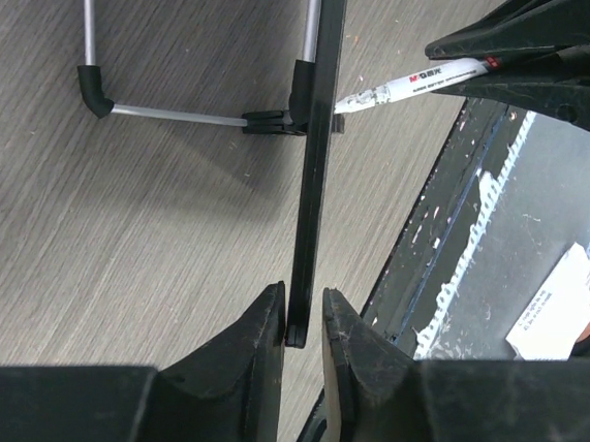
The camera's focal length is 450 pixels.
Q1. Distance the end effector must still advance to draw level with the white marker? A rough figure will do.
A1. About 11 centimeters

